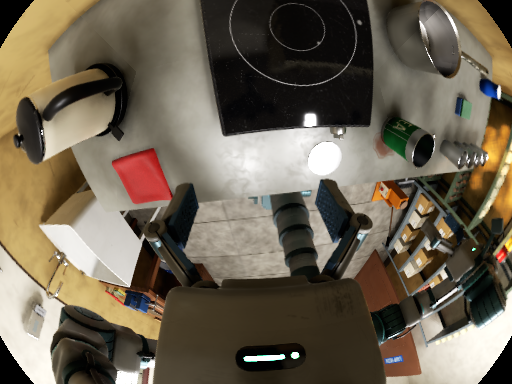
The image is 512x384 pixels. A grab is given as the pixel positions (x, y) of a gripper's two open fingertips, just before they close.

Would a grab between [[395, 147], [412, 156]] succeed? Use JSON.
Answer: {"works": true}

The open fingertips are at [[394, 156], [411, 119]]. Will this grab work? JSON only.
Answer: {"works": false, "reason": "slips"}

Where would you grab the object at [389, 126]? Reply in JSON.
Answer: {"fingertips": [[401, 159], [417, 123]]}

